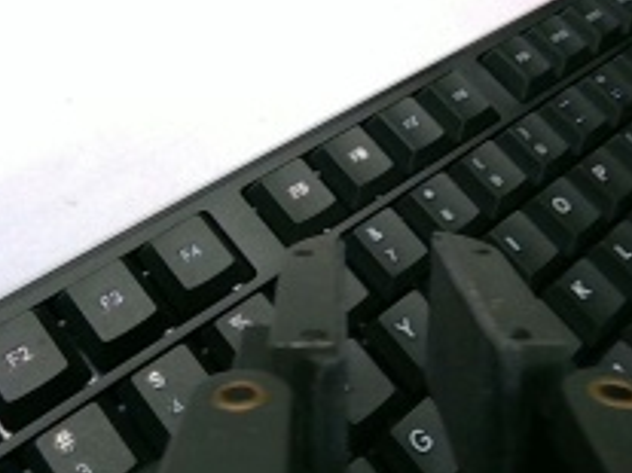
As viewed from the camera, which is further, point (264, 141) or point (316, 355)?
point (264, 141)

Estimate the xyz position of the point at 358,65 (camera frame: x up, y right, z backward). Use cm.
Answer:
(5.4, 1.4, -21.0)

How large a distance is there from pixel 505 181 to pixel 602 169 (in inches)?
1.22

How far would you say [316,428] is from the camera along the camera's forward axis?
79 mm

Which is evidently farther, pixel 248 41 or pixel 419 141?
pixel 248 41

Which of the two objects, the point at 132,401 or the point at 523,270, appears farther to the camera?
the point at 523,270

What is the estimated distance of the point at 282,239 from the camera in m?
0.150

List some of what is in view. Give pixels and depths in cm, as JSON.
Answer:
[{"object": "letter keys", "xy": [606, 175], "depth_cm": 17.5}]

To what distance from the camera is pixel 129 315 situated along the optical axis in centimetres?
12.9

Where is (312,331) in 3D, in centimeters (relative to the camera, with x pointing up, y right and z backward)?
(-1.2, 0.0, -8.1)

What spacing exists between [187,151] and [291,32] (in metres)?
0.059

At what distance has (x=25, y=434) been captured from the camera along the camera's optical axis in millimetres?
118

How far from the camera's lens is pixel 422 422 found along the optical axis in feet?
0.429

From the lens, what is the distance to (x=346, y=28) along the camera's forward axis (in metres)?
0.217

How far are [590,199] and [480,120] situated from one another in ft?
0.116

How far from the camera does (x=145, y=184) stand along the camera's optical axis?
0.173 metres

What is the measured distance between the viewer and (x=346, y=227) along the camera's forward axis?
153mm

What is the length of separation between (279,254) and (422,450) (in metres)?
0.051
